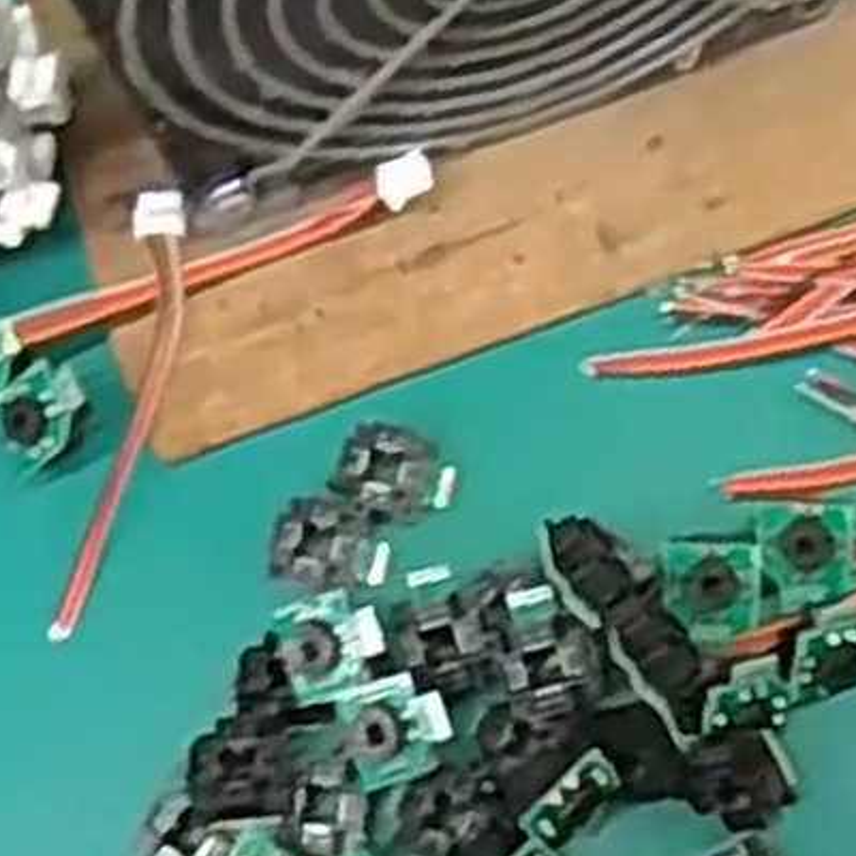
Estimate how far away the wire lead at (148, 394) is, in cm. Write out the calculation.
Edges: (167, 195), (73, 634)
Physical size ≈ 7.4 cm
Apparent size = √((167 - 73)² + (634 - 195)²) = 449 px
Focal length ≈ 1690 px
Distance = focal length × physical size / apparent size = 1690 × 7.4 / 449 = 27.9 cm
